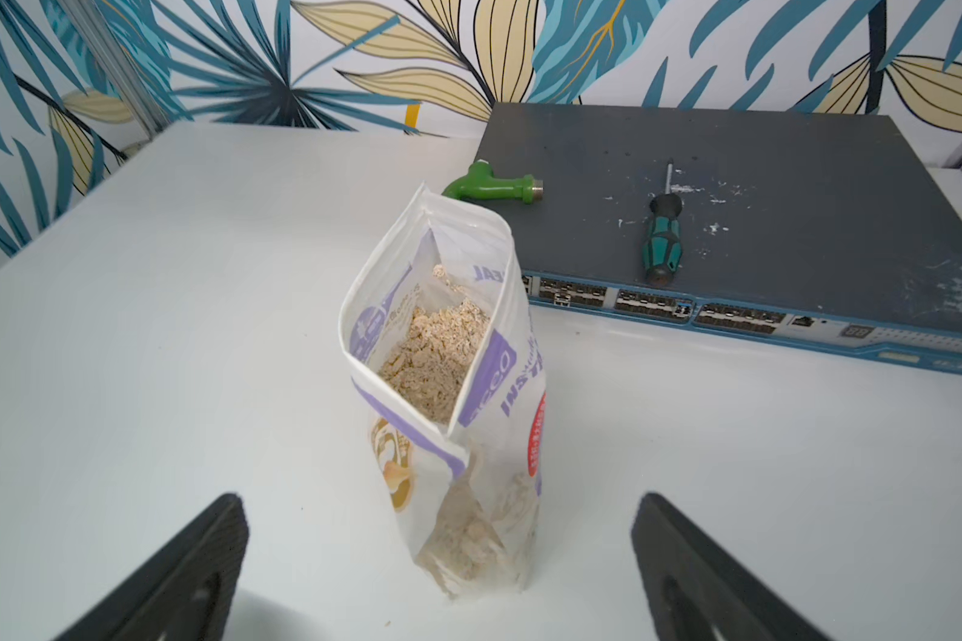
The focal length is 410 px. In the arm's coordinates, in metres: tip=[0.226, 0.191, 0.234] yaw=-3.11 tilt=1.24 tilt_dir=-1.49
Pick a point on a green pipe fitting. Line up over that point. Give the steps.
Green pipe fitting: pixel (477, 185)
Spot straight below the gripper: (490, 638)
Offset right in the picture ≈ 0.018 m, ignoring height (the point only appears left of the landing spot because of the viewpoint)
Offset up in the picture ≈ 0.340 m
Picture right, in the arm's axes = (cos(yaw), sin(yaw)) = (cos(-3.11), sin(-3.11)) = (-1.000, -0.032)
Picture up, in the arm's axes = (-sin(yaw), cos(yaw)) = (0.032, -1.000)
Move = offset right × picture right + offset up × picture up = 0.018 × (-1.000, -0.032) + 0.340 × (0.032, -1.000) = (-0.007, -0.341) m
Goal = tip + move = (0.226, 0.191) + (-0.007, -0.341) = (0.219, -0.150) m
Distance to move = √((-0.007)² + (-0.341)²) = 0.341 m
Lined up before the move (within 0.02 m)? 0.341 ≥ 0.02, so no
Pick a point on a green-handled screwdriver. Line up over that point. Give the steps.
Green-handled screwdriver: pixel (663, 243)
Spot straight below the gripper: (490, 638)
Offset right in the picture ≈ 0.165 m
Offset up in the picture ≈ 0.228 m
Picture right, in the arm's axes = (cos(yaw), sin(yaw)) = (cos(-3.11), sin(-3.11)) = (-1.000, -0.032)
Picture up, in the arm's axes = (-sin(yaw), cos(yaw)) = (0.032, -1.000)
Move = offset right × picture right + offset up × picture up = 0.165 × (-1.000, -0.032) + 0.228 × (0.032, -1.000) = (-0.158, -0.233) m
Goal = tip + move = (0.226, 0.191) + (-0.158, -0.233) = (0.068, -0.042) m
Distance to move = √((-0.158)² + (-0.233)²) = 0.282 m
Lined up before the move (within 0.02 m)? 0.282 ≥ 0.02, so no
